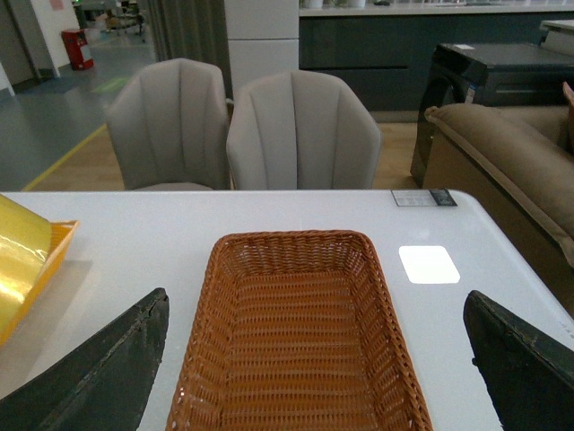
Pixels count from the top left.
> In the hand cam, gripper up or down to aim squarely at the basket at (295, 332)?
down
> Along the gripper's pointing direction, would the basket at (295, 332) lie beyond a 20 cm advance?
yes
